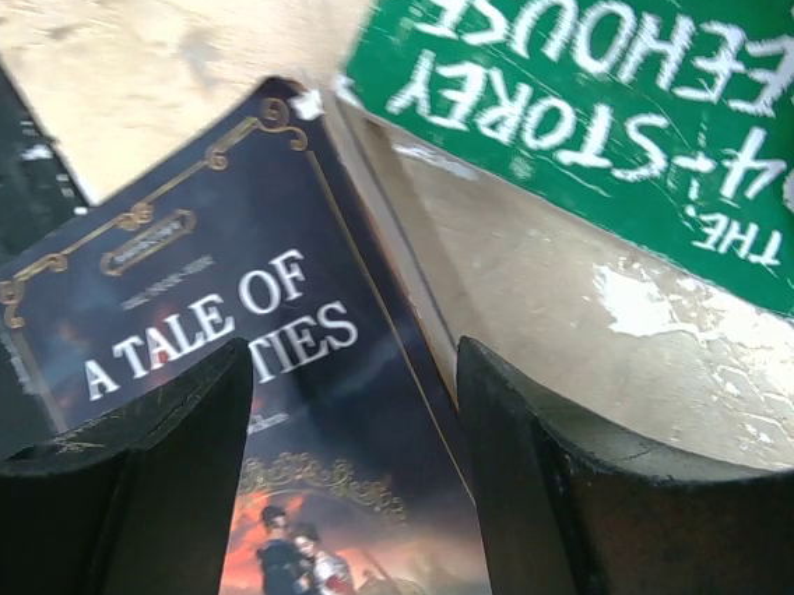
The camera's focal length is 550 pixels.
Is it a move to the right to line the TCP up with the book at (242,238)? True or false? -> False.
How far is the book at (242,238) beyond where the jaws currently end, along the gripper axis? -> 3.5 cm.
